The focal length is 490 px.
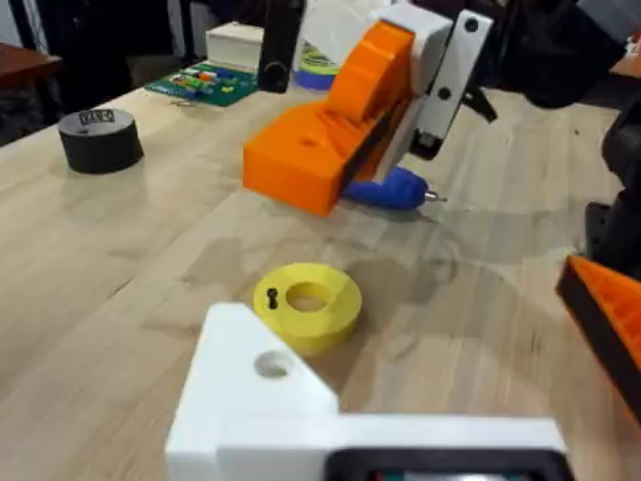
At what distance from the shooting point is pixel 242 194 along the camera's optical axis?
0.562 meters

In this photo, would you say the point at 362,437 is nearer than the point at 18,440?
Yes

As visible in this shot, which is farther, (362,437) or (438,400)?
(438,400)

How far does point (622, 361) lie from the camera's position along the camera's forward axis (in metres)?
0.159

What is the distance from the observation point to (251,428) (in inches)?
4.05

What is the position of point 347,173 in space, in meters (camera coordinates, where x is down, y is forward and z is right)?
(-0.028, 0.199, 0.011)

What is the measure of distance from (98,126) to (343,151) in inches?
19.58

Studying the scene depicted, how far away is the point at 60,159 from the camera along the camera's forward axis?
612mm

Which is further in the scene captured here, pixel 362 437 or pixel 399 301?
pixel 399 301

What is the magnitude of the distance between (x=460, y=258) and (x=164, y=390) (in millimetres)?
293

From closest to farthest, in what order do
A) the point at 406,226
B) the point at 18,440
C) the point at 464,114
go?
the point at 18,440, the point at 406,226, the point at 464,114

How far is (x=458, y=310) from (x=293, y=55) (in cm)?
25.6

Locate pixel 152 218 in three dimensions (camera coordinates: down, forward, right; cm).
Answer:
(-2.3, 51.4, -17.4)

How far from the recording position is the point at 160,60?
2350 mm

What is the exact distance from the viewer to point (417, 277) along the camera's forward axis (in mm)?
449

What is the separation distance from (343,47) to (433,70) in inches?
3.94

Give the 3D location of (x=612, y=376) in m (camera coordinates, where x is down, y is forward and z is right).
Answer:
(0.047, 0.165, 0.102)

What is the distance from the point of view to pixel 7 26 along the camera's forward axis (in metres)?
2.794

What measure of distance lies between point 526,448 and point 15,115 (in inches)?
141.13

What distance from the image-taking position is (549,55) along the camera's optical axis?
32.5 centimetres

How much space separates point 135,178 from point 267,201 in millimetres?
164

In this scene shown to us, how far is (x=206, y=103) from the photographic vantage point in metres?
0.791

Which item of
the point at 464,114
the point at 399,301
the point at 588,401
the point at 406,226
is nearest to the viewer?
the point at 588,401
